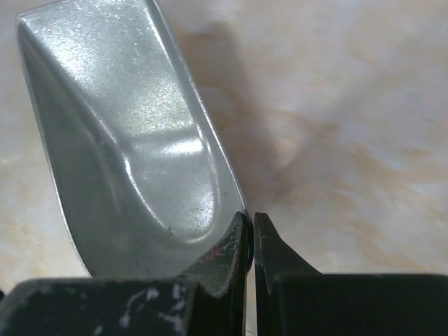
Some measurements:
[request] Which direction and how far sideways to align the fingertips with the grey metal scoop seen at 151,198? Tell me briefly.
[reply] 2.0 in left.
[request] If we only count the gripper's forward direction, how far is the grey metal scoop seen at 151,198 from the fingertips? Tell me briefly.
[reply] About 0.4 in along the axis.
